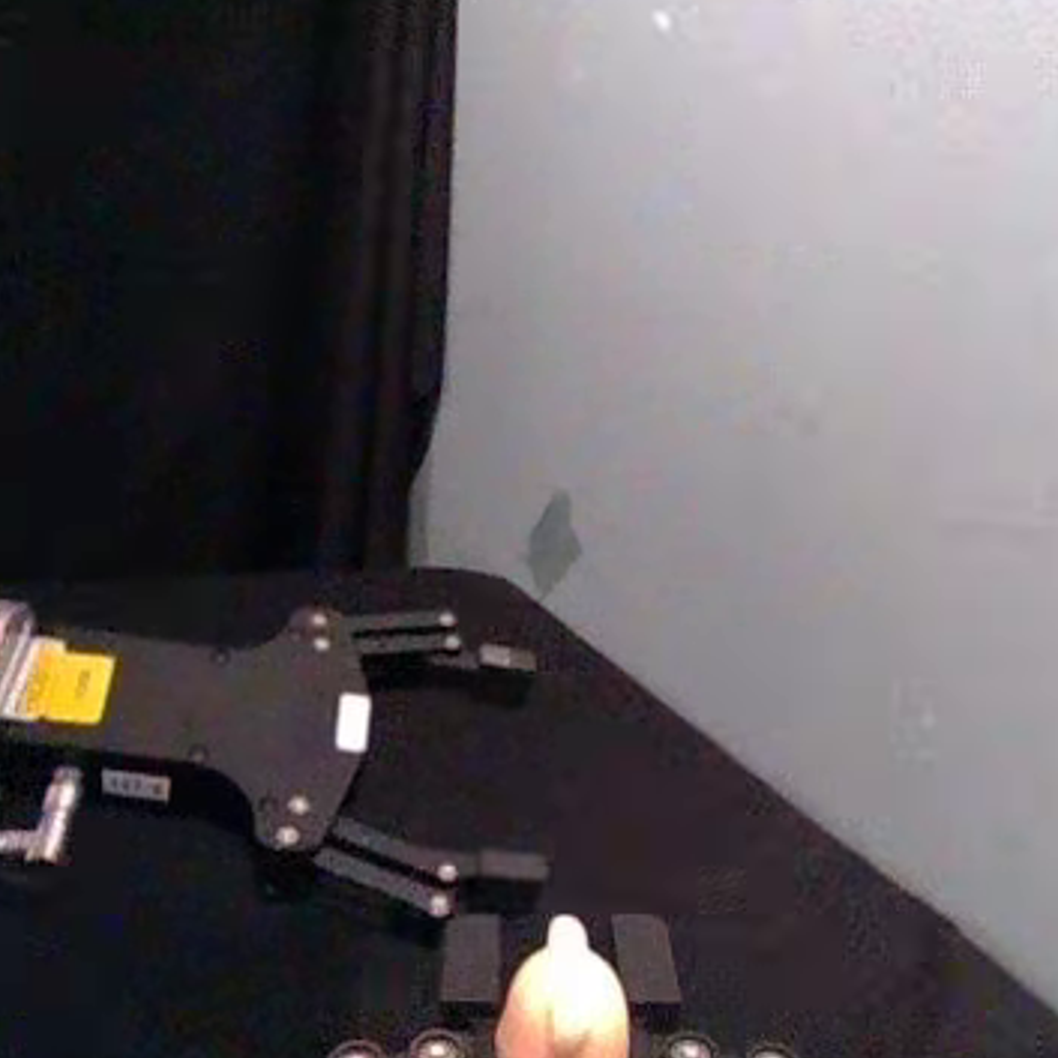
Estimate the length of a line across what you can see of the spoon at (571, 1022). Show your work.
Physical size ≈ 1.5 cm
Edges: (499, 1022), (630, 1022)
Size in the image = 630 - 499 = 131 px
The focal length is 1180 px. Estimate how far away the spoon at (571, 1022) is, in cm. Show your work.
Distance from the camera = focal length × physical size / size in the image = 1180 × 1.5 / 131 = 13.5 cm
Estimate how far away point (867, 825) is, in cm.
55.3
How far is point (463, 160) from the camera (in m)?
0.888
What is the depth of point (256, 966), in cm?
42.8
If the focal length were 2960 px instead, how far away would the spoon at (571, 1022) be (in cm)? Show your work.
Distance from the camera = focal length × physical size / size in the image = 2960 × 1.5 / 131 = 33.9 cm
